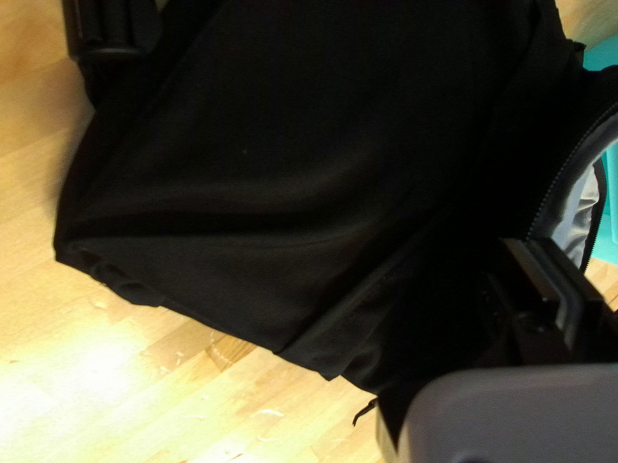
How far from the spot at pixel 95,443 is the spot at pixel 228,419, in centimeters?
9.5 cm

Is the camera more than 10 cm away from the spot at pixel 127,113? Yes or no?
yes

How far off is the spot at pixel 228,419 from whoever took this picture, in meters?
0.365 m

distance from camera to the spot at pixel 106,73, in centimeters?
22.6 cm

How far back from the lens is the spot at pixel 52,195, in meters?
0.249 m

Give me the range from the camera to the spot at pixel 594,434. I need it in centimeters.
6.5 cm

